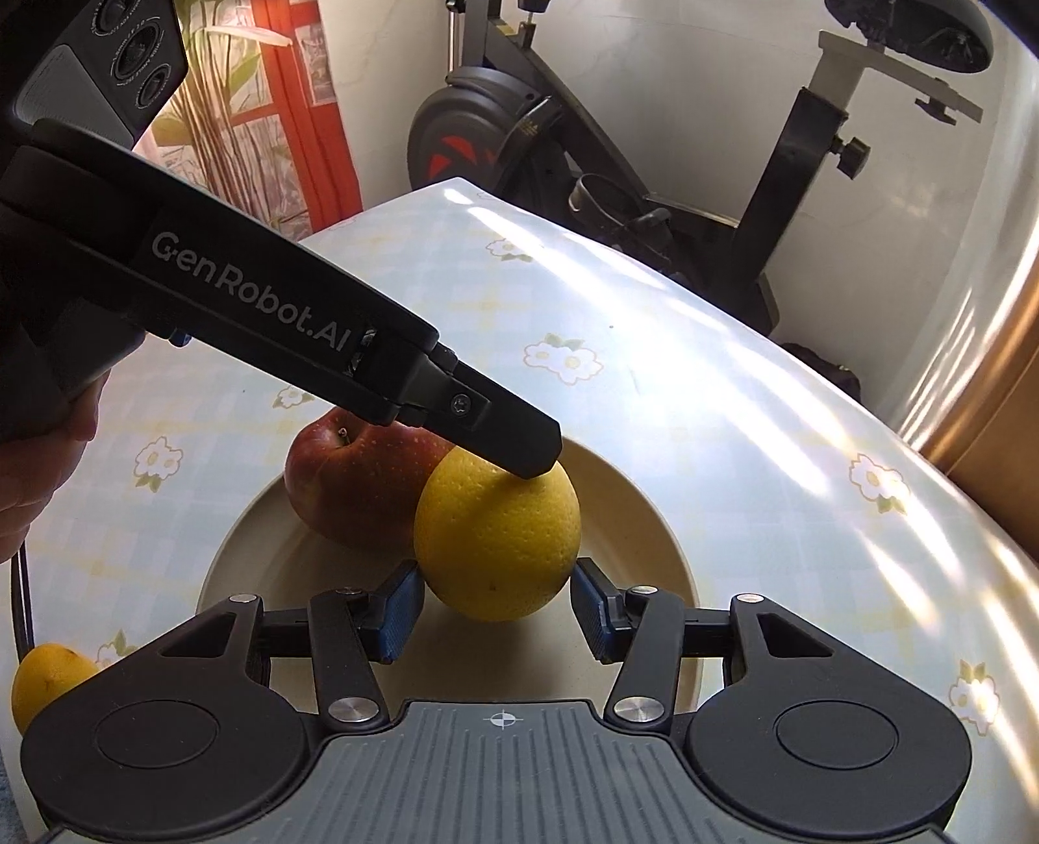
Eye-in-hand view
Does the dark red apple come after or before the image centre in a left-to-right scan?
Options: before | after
before
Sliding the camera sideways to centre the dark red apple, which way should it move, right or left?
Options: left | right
left
